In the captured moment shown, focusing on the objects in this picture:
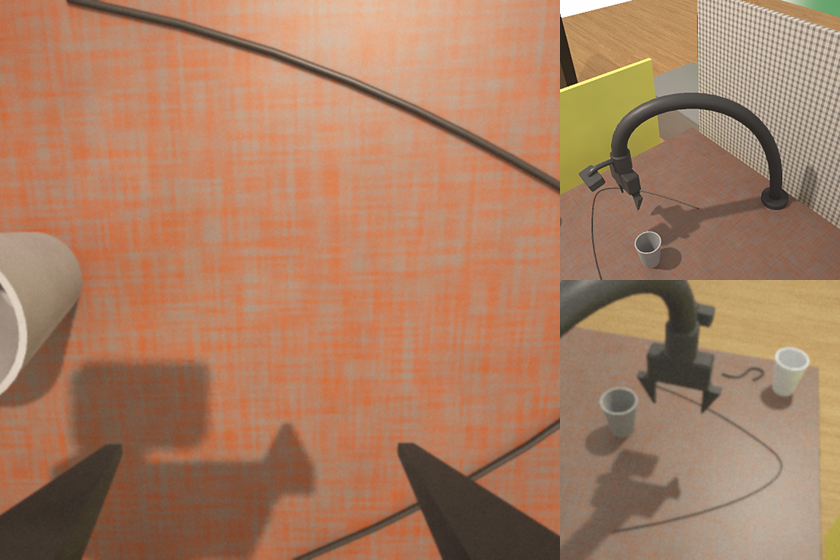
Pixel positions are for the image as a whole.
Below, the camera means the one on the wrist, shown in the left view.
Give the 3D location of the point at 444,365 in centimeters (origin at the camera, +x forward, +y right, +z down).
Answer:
(27.9, 9.1, 4.8)

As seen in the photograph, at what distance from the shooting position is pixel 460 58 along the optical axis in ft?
0.795

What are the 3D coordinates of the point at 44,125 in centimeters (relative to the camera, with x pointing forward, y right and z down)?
(24.2, -12.2, -8.0)

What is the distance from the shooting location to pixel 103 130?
0.244m

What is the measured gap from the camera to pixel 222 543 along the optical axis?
0.995ft

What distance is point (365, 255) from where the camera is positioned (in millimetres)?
263

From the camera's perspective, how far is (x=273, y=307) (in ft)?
0.881

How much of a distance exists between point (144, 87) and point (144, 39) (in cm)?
2.3

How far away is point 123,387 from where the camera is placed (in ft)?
0.909

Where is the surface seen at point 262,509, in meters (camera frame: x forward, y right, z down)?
(0.298, -0.011, 0.141)

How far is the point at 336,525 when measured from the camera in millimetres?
302

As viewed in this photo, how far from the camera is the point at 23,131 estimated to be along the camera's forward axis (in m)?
0.243

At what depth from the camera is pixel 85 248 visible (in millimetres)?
258

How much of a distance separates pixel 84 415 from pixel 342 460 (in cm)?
15.6
